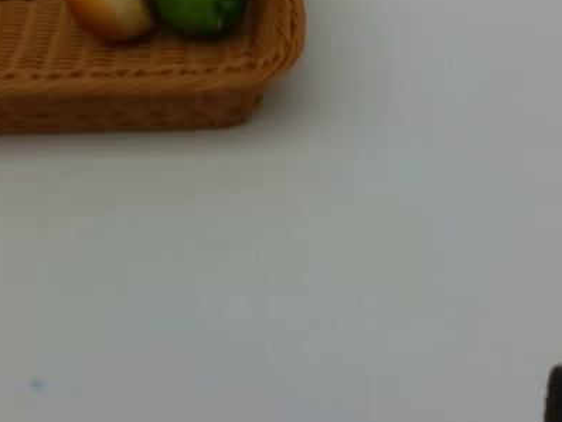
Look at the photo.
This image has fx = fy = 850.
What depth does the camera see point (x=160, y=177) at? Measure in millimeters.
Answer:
486 millimeters
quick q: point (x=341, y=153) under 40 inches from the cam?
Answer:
Yes
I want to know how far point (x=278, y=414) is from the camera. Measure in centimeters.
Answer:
38.3 centimeters
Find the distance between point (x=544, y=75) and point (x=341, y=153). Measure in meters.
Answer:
0.141 meters
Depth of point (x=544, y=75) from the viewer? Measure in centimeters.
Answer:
53.7 centimeters
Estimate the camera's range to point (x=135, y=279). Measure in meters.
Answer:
0.435 meters
